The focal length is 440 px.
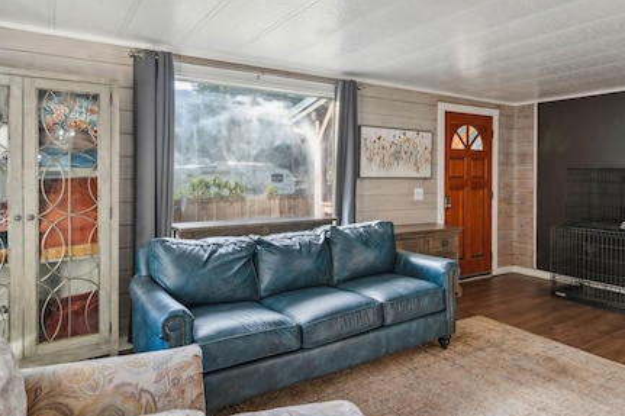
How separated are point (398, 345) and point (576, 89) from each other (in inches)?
148

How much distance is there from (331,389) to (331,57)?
2.57 metres

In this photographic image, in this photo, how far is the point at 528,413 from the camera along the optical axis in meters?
2.52

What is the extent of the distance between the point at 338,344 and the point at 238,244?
3.17 feet

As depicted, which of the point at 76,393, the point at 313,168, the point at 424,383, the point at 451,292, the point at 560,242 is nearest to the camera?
the point at 76,393

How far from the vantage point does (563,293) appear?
15.9 ft

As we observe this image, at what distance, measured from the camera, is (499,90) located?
5.01m

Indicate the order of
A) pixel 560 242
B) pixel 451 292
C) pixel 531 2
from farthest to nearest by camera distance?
pixel 560 242, pixel 451 292, pixel 531 2

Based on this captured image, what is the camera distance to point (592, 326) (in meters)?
3.92

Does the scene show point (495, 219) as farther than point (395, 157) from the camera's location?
Yes

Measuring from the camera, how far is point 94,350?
3077mm

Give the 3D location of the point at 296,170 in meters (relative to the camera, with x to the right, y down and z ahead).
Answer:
(-0.15, -0.39, 4.40)

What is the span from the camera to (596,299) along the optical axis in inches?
183

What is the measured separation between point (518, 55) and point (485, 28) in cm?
86

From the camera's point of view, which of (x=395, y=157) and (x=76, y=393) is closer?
(x=76, y=393)

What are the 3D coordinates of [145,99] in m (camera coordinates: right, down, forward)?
(-1.25, -0.83, 3.30)

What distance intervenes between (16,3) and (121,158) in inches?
47.1

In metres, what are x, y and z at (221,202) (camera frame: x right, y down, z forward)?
(-0.82, -0.06, 3.98)

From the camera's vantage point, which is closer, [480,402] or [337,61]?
[480,402]

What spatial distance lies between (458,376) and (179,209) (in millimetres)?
2499

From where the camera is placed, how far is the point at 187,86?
12.3 feet

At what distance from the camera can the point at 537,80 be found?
14.5 ft

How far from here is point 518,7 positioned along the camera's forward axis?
2457 mm
